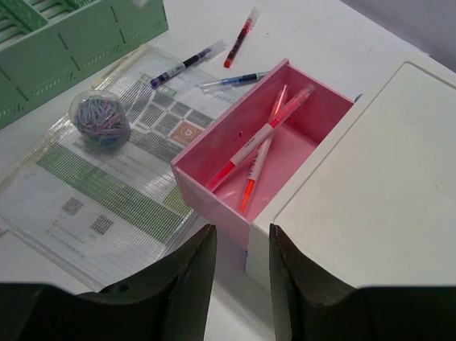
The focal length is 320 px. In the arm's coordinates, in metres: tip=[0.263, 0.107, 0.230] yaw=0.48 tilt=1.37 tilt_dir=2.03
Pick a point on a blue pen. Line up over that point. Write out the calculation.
Blue pen: at (238, 80)
Going straight down, the gripper lands at: (236, 304)
Error right in the picture ≈ -0.008 m
Error up in the picture ≈ 0.316 m
Picture right, in the arm's axes = (cos(yaw), sin(yaw)) = (cos(0.48), sin(0.48)) = (0.887, 0.462)
Picture up, in the arm's axes = (-sin(yaw), cos(yaw)) = (-0.462, 0.887)
Move = error right × picture right + error up × picture up = -0.008 × (0.887, 0.462) + 0.316 × (-0.462, 0.887) = (-0.153, 0.277) m
Target = tip + move = (0.263, 0.107) + (-0.153, 0.277) = (0.110, 0.384) m
Distance to move = √((-0.153)² + 0.277²) = 0.316 m
Lined up before the move (within 0.02 m)? 0.316 ≥ 0.02, so no
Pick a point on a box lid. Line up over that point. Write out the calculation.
Box lid: at (403, 199)
Going straight down, the gripper lands at: (236, 304)
Error right in the picture ≈ 0.118 m
Error up in the picture ≈ 0.051 m
Picture right, in the arm's axes = (cos(yaw), sin(yaw)) = (cos(0.48), sin(0.48)) = (0.887, 0.462)
Picture up, in the arm's axes = (-sin(yaw), cos(yaw)) = (-0.462, 0.887)
Move = error right × picture right + error up × picture up = 0.118 × (0.887, 0.462) + 0.051 × (-0.462, 0.887) = (0.081, 0.100) m
Target = tip + move = (0.263, 0.107) + (0.081, 0.100) = (0.344, 0.207) m
Distance to move = √(0.081² + 0.100²) = 0.129 m
Lined up before the move (within 0.02 m)? 0.129 ≥ 0.02, so no
